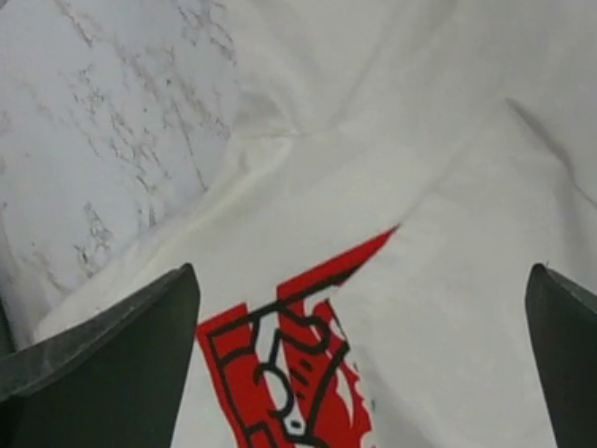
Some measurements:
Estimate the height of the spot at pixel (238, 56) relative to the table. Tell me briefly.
Relative to the table, the height of the spot at pixel (238, 56) is 0.0 centimeters.
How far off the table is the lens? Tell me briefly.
The camera is 33.2 centimeters above the table.
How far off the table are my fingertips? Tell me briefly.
To bring its tips level with the table, the hand must descend 21.1 centimeters.
